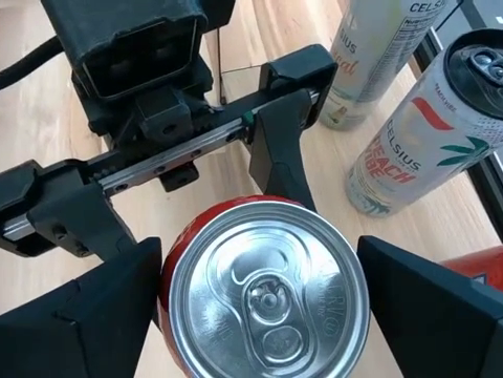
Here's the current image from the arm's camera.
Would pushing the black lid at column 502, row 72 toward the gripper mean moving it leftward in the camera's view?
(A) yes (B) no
A
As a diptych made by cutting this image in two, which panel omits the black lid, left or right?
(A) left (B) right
A
